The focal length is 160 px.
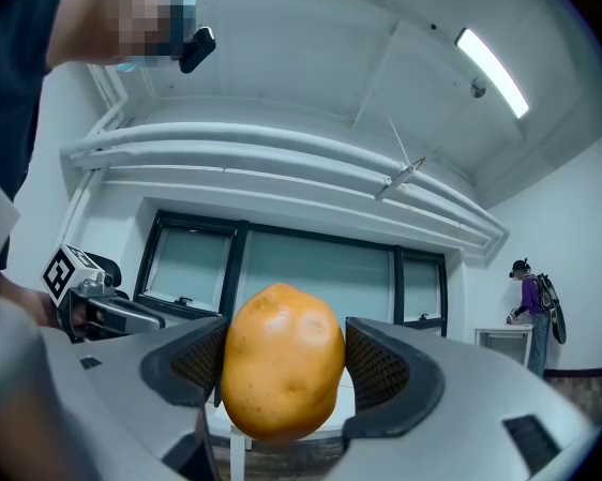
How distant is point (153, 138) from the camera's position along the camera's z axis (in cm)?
78.2

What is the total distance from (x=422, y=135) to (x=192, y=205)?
316.7 centimetres

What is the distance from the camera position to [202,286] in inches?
53.47

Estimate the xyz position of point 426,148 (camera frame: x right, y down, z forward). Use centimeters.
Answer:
(205.0, -147.0, 206.0)

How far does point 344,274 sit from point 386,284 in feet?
1.779

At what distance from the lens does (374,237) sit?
1648 millimetres

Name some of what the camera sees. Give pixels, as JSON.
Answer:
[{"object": "food", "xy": [280, 359]}]

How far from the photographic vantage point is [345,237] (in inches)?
68.44

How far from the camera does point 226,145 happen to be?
1005 millimetres

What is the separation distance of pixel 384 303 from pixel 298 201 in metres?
1.441

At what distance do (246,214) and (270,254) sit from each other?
45.7cm

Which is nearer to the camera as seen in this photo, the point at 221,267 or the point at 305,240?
the point at 221,267

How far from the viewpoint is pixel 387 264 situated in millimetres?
1812

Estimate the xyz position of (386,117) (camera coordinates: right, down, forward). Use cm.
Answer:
(118.6, -166.9, 177.2)

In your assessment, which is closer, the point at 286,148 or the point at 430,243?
the point at 286,148

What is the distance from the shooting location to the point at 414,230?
160.8 centimetres

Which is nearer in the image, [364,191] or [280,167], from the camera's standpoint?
[280,167]

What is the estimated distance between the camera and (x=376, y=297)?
1665 millimetres
